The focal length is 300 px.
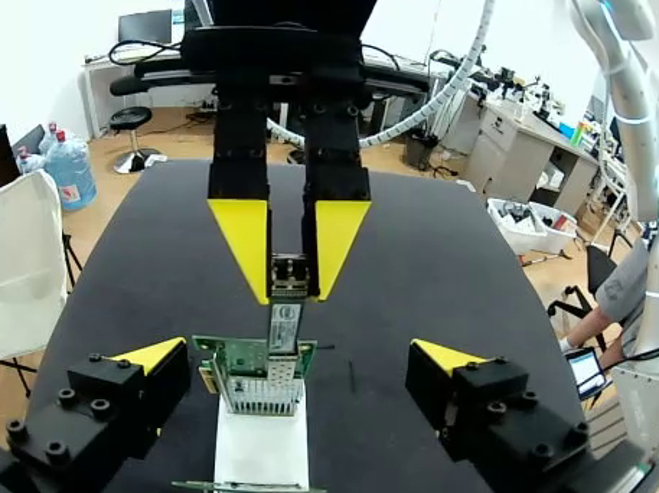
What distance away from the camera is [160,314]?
29.6 centimetres

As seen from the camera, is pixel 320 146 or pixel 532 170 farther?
pixel 532 170

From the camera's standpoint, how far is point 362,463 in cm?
22.6

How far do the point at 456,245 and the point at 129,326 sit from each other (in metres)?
0.484

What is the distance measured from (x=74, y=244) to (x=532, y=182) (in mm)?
2850

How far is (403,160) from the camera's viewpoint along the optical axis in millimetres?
2397

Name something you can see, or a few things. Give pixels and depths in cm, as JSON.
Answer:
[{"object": "network card", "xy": [241, 388], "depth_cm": 18.3}, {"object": "optical module", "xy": [287, 299], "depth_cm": 12.2}]

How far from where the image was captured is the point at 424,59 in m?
2.369

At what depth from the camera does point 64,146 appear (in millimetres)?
1149

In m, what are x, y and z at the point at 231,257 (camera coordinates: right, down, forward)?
(-0.126, 0.015, 0.379)

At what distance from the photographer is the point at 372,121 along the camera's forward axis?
8.605 ft

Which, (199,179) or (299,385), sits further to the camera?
(199,179)

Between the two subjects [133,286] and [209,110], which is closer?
[133,286]

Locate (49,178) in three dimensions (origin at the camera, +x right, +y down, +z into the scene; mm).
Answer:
(-848, -203, 613)

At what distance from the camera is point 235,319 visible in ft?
1.037

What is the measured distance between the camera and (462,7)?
201.0cm

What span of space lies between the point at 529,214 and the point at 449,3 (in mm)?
2047

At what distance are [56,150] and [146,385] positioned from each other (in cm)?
189.6
